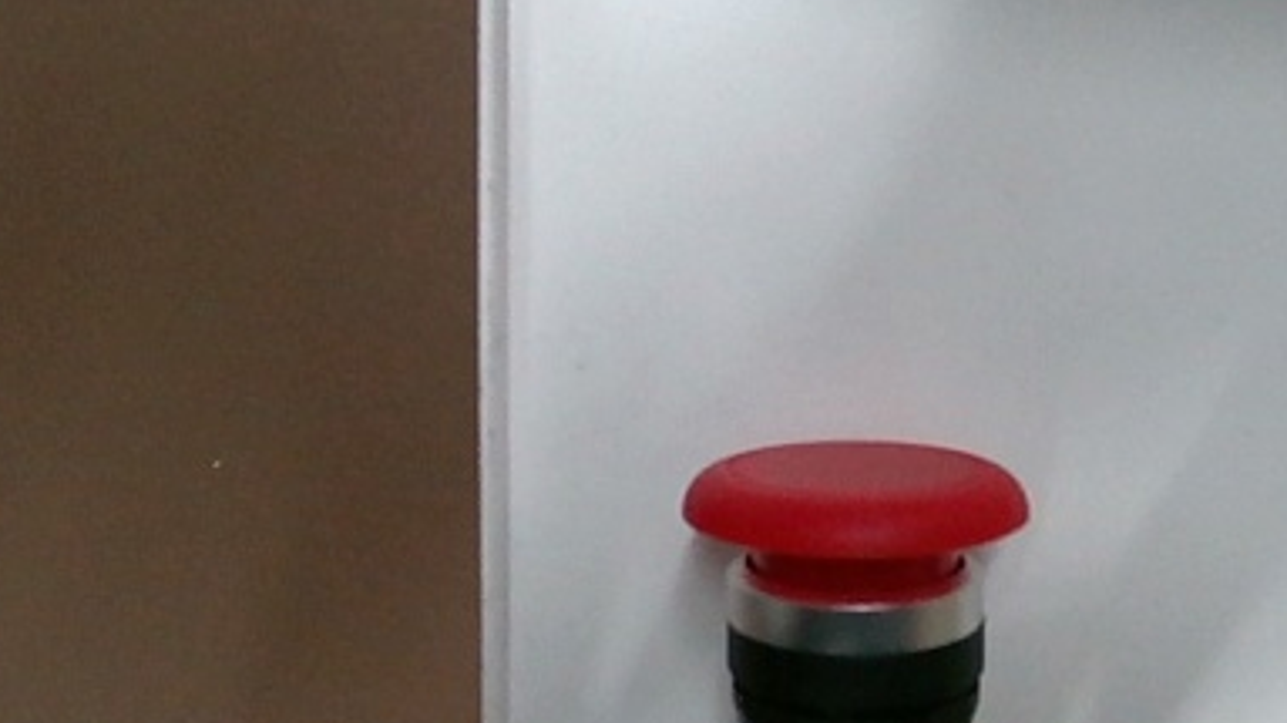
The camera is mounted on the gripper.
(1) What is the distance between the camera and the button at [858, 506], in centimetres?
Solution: ~14.3 cm
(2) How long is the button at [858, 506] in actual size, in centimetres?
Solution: ~3.8 cm
